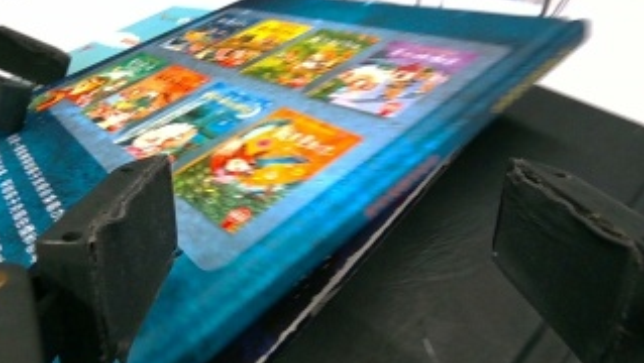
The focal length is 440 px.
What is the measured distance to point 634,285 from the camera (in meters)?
0.065

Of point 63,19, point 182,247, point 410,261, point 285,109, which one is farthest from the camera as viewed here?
point 63,19

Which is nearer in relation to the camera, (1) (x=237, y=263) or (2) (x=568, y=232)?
(2) (x=568, y=232)

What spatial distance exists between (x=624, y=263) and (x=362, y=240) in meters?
0.085

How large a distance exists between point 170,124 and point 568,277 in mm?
156

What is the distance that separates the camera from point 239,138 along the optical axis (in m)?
0.164

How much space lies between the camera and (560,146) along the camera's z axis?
185mm

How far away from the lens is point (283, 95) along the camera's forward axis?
0.183 m

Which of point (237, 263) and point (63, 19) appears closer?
point (237, 263)

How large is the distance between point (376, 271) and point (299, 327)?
3.3 cm

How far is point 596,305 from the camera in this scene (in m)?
0.071

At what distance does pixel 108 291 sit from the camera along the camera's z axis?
0.213 feet

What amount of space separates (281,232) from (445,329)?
0.186 feet

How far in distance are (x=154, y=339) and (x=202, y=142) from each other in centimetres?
9.0

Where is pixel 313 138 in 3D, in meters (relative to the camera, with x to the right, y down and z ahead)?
(-0.003, -0.015, 0.154)

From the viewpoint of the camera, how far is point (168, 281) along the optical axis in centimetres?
9.9

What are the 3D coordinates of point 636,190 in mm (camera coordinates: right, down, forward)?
(116, 3, 168)

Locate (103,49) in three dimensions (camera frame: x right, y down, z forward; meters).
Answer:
(-0.171, -0.103, 0.330)

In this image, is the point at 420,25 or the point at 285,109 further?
the point at 420,25

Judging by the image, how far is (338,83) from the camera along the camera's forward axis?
18.2cm

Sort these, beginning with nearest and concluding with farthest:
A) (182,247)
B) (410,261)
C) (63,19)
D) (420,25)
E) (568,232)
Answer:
1. (568,232)
2. (182,247)
3. (410,261)
4. (420,25)
5. (63,19)

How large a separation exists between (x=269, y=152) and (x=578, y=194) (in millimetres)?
98

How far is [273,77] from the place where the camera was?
198 mm
